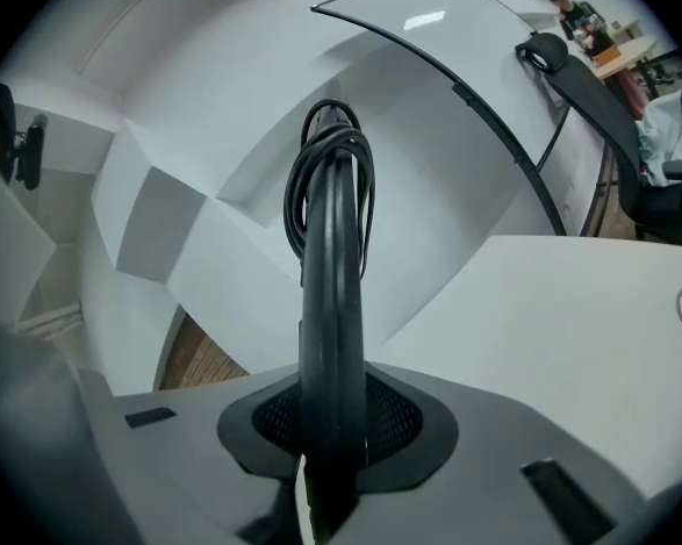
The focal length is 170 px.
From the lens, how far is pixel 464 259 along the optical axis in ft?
2.109

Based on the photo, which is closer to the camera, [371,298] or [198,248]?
[198,248]

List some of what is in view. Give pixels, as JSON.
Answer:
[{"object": "coiled cable", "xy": [325, 150]}]

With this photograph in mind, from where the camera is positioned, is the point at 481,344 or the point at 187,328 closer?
the point at 481,344

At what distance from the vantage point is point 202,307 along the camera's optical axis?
1.774 ft

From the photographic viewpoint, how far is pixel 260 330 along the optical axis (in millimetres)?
535

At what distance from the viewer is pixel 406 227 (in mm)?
638

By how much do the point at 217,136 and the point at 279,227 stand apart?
0.417 meters

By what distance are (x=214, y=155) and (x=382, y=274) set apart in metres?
0.765

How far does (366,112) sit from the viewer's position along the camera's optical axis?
564mm

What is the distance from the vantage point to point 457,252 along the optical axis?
64.0cm

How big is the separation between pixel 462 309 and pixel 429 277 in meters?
0.328

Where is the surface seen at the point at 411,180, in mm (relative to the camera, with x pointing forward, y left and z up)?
(605, -272, 357)

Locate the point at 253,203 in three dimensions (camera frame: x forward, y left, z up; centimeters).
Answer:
(65.6, 35.8, 28.1)

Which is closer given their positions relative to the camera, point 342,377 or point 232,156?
point 342,377

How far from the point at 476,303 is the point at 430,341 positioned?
13.8 cm

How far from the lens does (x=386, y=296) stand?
2.256 feet

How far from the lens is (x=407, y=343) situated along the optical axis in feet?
1.420
